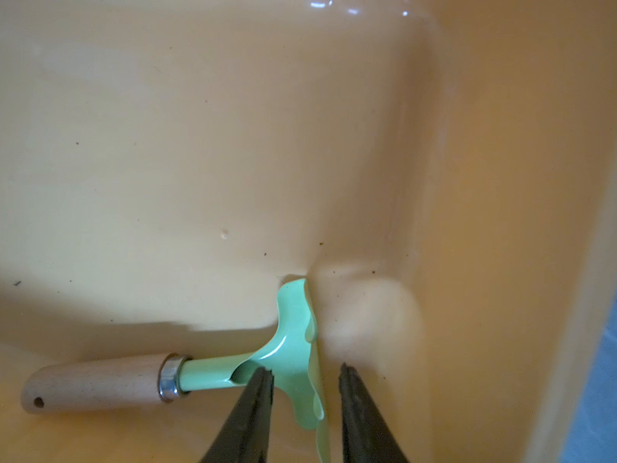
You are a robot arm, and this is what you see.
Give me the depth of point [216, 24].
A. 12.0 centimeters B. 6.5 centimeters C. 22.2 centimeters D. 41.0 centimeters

A

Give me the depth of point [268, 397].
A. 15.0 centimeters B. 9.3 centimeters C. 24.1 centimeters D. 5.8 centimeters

B

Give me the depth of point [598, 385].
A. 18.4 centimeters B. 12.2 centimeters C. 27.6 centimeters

B

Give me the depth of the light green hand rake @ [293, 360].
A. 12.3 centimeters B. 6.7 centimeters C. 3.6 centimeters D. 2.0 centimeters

A

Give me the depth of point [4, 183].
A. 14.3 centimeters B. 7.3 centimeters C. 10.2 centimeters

A

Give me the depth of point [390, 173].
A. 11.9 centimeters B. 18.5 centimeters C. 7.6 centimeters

A

